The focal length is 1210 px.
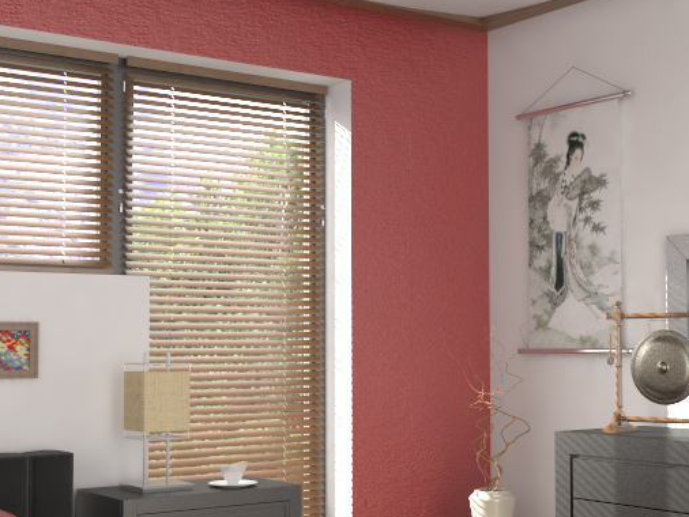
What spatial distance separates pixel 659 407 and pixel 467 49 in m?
1.96

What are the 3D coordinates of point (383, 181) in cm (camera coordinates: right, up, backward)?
(17, 34, -540)

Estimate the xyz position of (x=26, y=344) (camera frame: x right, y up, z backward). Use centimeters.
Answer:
(-113, -31, -434)

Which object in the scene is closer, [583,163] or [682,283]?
[682,283]

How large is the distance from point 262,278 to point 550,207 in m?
1.32

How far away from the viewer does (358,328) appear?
208 inches

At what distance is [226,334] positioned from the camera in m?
5.11

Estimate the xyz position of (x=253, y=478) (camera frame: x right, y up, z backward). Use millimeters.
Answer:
(-348, -849, -4665)

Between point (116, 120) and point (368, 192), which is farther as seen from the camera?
point (368, 192)

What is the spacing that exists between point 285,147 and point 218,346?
3.15 ft

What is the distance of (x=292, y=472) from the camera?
206 inches

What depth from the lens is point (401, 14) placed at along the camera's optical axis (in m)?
5.23

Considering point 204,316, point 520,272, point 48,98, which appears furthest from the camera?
point 520,272

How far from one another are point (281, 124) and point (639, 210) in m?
1.61

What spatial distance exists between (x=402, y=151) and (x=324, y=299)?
0.76m

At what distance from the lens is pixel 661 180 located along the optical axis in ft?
16.0

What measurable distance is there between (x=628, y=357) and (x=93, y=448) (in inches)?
86.1

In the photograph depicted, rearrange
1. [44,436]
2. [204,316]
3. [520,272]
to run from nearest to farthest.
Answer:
1. [44,436]
2. [204,316]
3. [520,272]

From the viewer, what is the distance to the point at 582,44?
208 inches

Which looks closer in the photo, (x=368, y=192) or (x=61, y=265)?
(x=61, y=265)

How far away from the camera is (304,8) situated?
5217 mm

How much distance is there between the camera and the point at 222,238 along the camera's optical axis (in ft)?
17.0

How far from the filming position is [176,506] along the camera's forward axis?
4.14 metres
